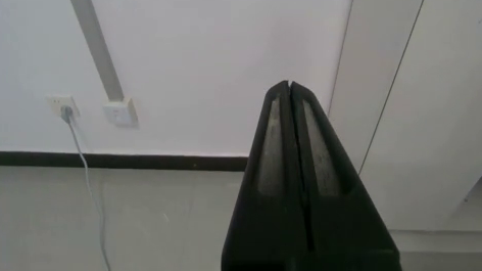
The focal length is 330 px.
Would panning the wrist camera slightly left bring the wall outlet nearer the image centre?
Yes.
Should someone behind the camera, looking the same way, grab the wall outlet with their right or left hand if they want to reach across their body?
Right.
